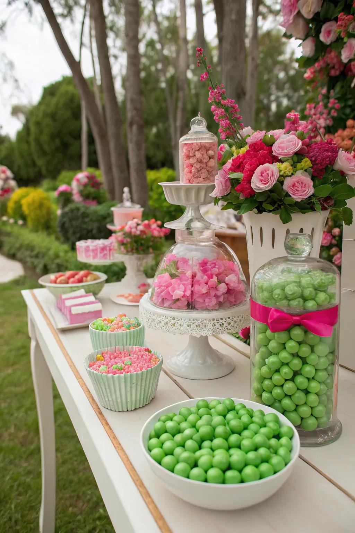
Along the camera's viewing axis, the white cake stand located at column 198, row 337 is 56.5 in out.
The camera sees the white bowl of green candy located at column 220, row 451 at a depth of 36.5 in.
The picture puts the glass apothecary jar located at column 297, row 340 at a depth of 41.5 in.
